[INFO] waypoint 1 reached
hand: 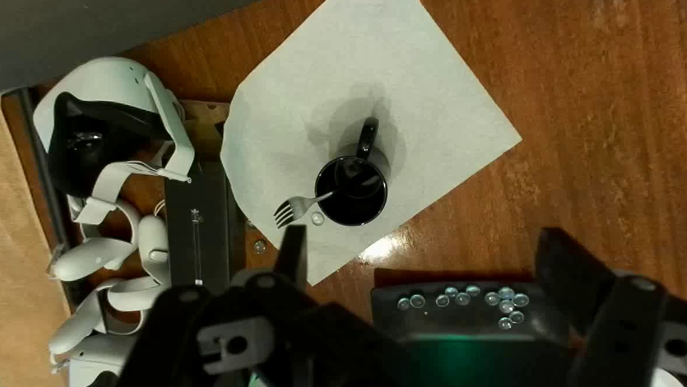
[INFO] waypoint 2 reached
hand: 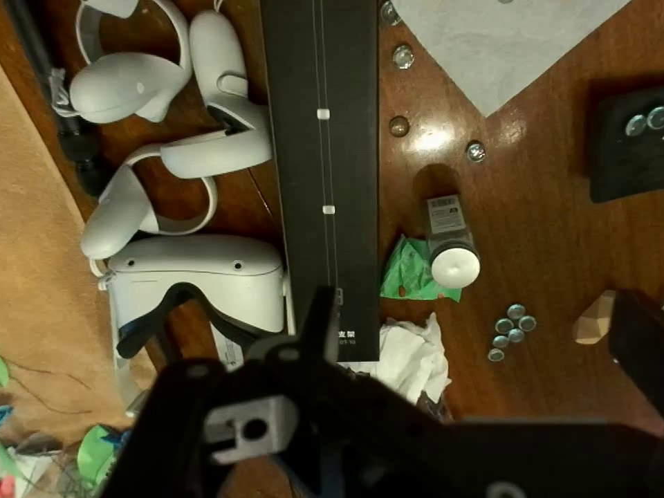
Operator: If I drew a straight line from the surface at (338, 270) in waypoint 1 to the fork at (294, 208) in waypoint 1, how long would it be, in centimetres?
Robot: I'd say 18.6cm.
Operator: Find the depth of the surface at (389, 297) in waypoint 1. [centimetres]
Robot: The camera is 59.5cm from the surface at (389, 297) in waypoint 1.
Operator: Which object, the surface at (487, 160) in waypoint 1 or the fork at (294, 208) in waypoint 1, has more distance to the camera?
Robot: The farther one is the surface at (487, 160) in waypoint 1.
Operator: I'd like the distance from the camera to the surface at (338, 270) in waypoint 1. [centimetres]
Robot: It's roughly 61.4cm from the lens.
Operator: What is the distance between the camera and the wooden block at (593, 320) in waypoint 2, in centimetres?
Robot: That's 55.6cm.
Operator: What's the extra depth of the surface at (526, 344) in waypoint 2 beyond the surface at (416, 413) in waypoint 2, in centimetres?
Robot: by 51.2cm
